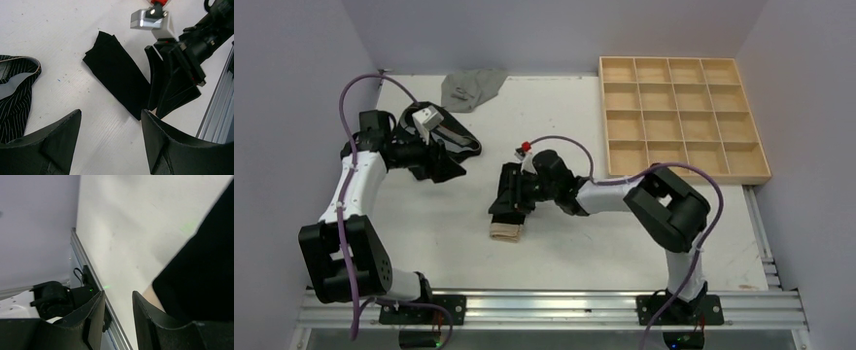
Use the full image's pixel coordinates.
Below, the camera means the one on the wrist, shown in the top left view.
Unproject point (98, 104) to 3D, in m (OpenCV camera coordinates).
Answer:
(-0.044, 0.033, 0.300)

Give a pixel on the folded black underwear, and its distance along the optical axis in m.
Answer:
(117, 80), 0.322 m

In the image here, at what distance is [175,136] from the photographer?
8.1 cm

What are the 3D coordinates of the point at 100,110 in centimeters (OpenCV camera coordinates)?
(-4.1, 4.7, 29.8)

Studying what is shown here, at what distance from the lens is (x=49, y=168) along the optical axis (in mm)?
79

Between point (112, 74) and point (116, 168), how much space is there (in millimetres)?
198

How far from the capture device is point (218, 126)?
412mm

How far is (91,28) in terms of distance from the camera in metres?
0.336

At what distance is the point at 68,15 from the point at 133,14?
18.6cm

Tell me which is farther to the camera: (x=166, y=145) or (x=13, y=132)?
(x=13, y=132)

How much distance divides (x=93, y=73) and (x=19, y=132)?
17.0 cm

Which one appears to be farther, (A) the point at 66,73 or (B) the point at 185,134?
(A) the point at 66,73

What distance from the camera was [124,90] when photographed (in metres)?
0.323

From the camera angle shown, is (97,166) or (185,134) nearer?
(185,134)

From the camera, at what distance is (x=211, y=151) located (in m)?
0.043

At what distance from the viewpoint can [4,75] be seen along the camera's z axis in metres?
0.246

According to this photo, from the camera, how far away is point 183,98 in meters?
0.240

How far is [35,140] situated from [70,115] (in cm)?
5.1
